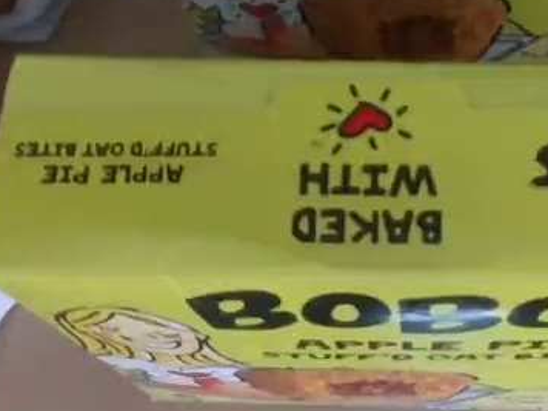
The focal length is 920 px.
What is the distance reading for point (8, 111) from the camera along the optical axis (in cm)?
19.3

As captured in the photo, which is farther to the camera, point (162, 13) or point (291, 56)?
point (162, 13)

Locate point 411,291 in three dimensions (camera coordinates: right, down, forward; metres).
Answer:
(0.027, 0.017, 0.180)

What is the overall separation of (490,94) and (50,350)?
0.698 feet

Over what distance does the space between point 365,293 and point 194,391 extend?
0.126 metres

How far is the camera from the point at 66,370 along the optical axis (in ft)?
1.098

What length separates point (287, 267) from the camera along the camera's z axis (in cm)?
17.7

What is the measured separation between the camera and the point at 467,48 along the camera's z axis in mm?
303

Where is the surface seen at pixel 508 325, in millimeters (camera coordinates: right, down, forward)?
(49, 25, 194)

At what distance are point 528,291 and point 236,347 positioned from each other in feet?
0.257

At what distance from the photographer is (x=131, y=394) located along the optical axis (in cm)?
32.9

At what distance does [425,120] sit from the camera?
0.590ft

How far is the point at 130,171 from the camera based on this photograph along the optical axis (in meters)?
0.185

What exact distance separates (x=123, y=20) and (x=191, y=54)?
0.032 m

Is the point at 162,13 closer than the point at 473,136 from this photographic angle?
No

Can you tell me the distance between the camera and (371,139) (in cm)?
18.0

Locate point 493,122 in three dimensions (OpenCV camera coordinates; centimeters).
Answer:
(4.3, -1.6, 17.8)

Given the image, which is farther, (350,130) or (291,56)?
(291,56)

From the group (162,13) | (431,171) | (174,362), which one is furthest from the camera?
(162,13)

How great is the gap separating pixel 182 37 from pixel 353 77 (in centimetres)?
19.4

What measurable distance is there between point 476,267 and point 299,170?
0.127 feet

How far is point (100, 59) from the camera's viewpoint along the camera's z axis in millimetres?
196

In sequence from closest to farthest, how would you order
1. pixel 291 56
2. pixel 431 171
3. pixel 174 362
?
pixel 431 171, pixel 174 362, pixel 291 56
